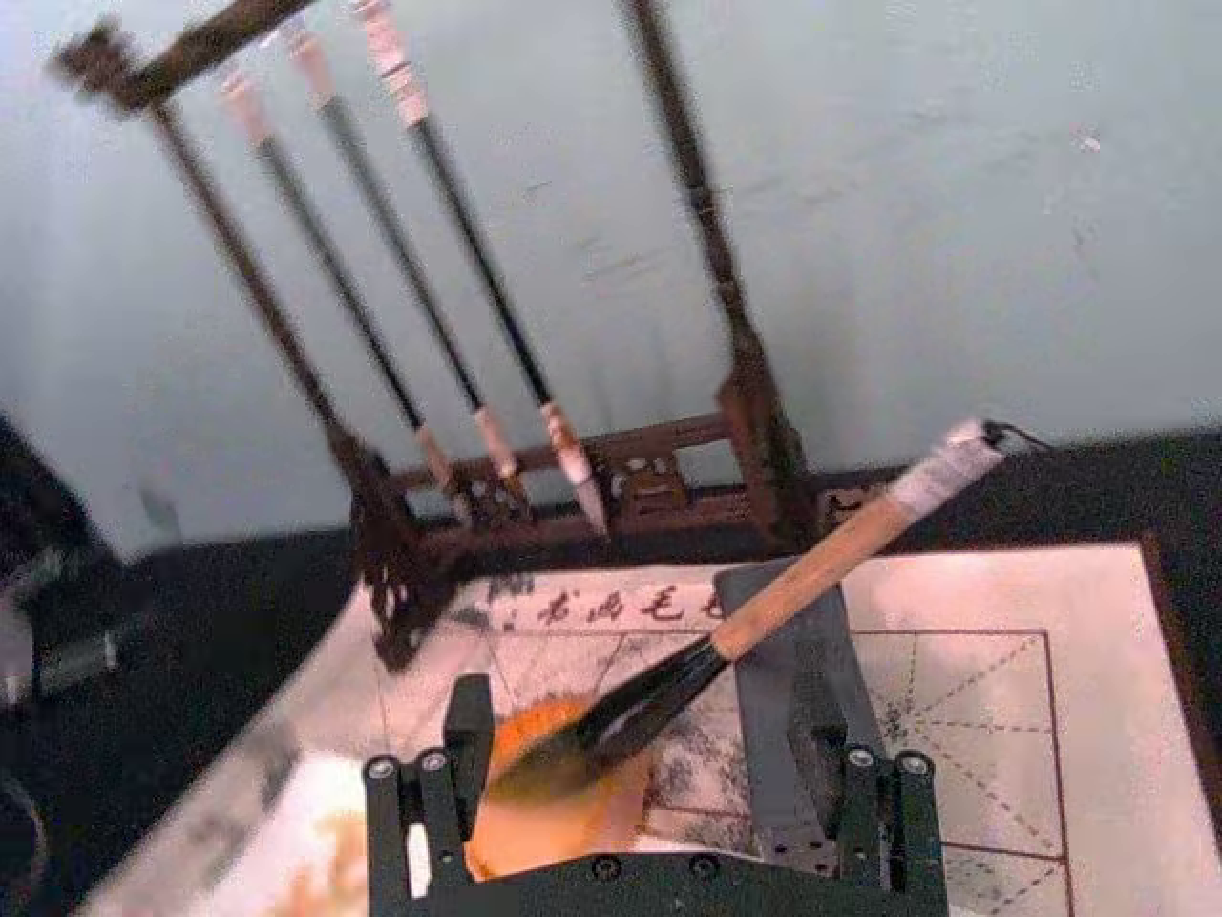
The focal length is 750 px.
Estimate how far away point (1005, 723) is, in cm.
27.9
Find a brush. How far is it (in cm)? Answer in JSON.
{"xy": [625, 721], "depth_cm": 28.9}
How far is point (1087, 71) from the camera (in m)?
0.322
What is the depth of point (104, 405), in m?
0.765
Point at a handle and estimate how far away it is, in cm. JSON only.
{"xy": [965, 457], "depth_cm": 21.7}
